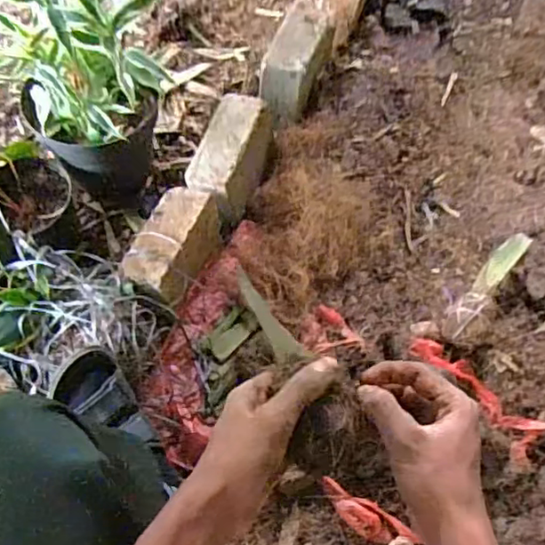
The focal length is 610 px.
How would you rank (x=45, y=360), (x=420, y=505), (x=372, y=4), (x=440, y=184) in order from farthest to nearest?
(x=372, y=4)
(x=440, y=184)
(x=45, y=360)
(x=420, y=505)

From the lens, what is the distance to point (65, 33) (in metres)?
0.842

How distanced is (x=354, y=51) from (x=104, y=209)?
1.958ft

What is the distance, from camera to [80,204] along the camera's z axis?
109.4 cm

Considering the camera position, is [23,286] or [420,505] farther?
[23,286]

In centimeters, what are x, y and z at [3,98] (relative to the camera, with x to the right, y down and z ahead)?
(-51.6, -32.3, 120.9)

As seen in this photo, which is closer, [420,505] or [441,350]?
[420,505]

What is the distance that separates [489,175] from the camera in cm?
120.6

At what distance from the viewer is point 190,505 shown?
342mm

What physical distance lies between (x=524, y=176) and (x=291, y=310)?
536mm

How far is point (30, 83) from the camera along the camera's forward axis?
99.2 cm

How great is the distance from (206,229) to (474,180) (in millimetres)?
537

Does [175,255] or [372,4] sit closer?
[175,255]

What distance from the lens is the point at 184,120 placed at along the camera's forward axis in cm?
120.5

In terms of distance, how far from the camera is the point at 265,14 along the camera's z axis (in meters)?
1.377

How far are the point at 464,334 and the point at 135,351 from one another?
509 mm

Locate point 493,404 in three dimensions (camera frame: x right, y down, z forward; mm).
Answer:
(347, 211, 962)

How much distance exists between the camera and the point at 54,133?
38.50 inches

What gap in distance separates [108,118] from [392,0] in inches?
28.85

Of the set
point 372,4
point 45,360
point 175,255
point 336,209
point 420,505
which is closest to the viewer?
point 420,505

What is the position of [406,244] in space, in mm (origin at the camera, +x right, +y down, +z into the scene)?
(231, -40, 1105)

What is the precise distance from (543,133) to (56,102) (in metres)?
0.892

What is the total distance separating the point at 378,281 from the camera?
1.068 m
